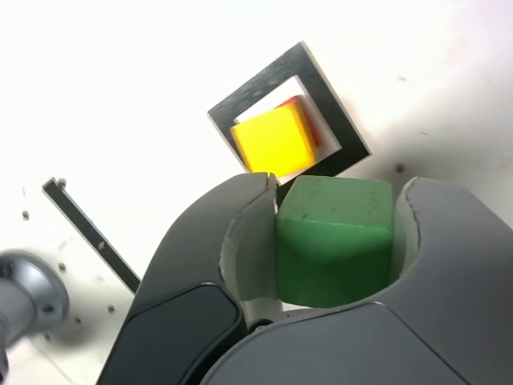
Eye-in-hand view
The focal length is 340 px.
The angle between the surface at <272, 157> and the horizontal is 2°.
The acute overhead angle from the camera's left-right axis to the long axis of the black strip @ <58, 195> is 53°.
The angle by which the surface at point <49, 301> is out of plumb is 61°.
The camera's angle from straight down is 21°.
